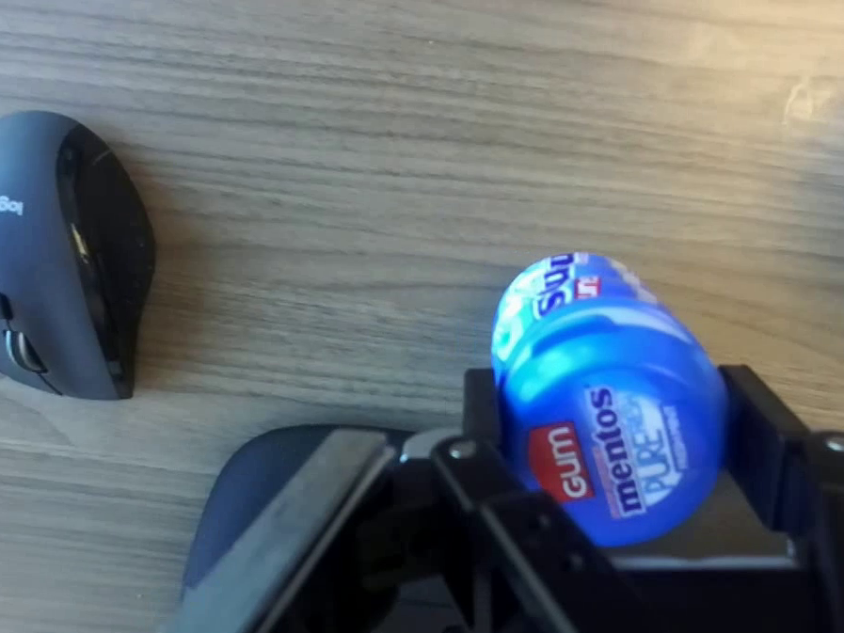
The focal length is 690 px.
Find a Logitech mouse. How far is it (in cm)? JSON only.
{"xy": [41, 236], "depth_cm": 22.9}
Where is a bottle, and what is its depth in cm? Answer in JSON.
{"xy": [610, 384], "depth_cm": 14.0}
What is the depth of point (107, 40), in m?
0.249
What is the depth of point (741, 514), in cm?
26.9
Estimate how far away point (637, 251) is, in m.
0.264
